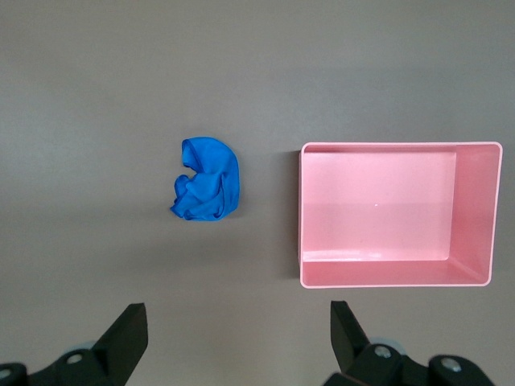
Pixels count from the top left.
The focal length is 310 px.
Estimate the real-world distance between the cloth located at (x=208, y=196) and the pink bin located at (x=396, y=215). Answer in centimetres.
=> 36.5
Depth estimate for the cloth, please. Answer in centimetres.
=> 56.7
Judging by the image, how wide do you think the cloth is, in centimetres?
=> 11.4
